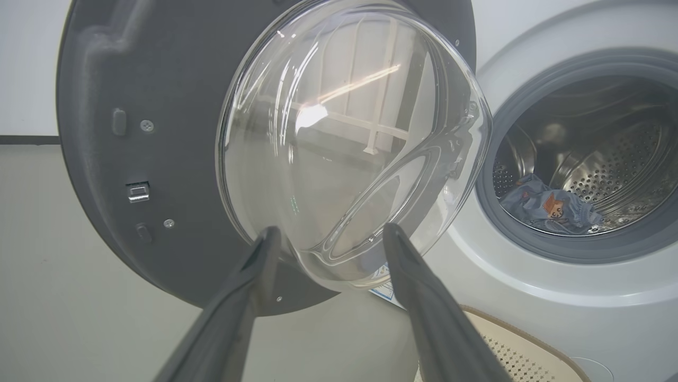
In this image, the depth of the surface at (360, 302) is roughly 26 in.
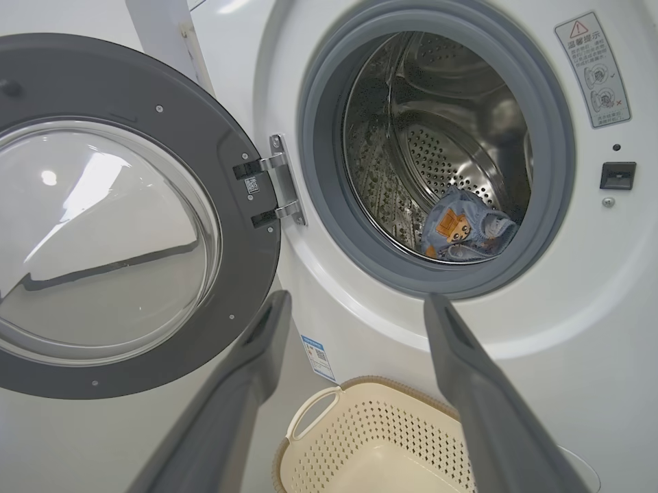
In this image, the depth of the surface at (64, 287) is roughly 16 in.
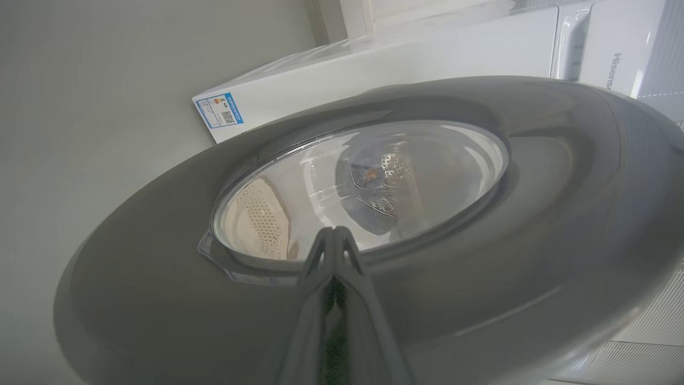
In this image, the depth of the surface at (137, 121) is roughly 19 in.
